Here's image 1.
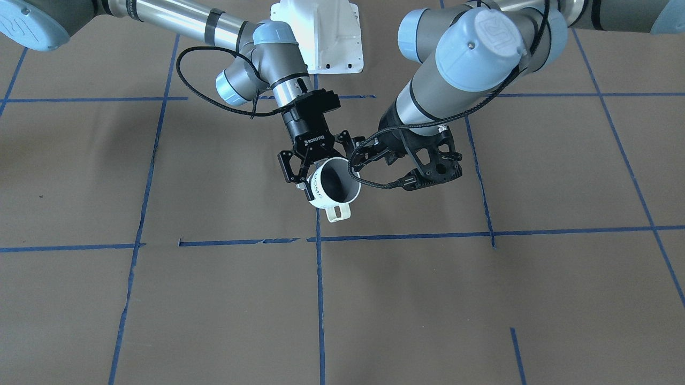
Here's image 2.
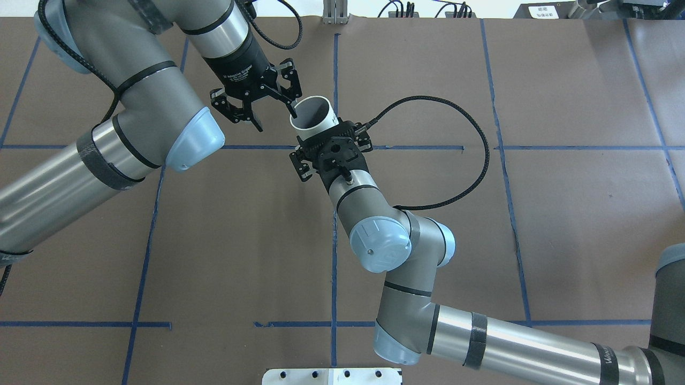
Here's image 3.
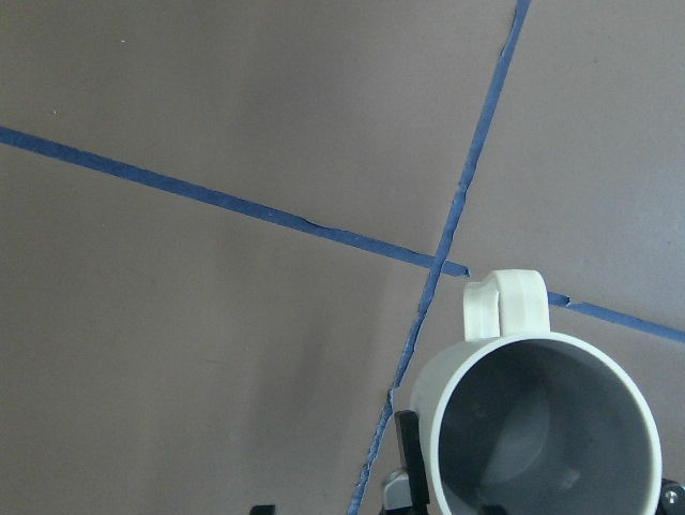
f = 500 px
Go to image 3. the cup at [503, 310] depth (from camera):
184 mm
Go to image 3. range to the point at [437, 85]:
362 mm
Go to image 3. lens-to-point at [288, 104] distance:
342 mm
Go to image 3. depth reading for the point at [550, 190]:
396 mm
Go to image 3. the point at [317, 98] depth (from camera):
346 mm
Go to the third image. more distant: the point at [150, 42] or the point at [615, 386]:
the point at [150, 42]
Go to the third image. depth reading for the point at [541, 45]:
373 mm
